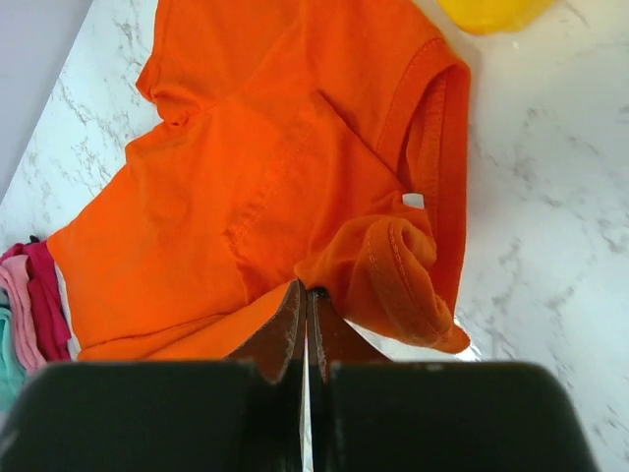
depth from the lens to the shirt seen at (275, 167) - 0.300 metres
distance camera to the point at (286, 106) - 0.291 metres
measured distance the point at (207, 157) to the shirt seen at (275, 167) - 0.080 metres
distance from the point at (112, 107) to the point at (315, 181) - 0.320 metres
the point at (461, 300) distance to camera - 0.232 metres
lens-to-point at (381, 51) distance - 0.236 metres
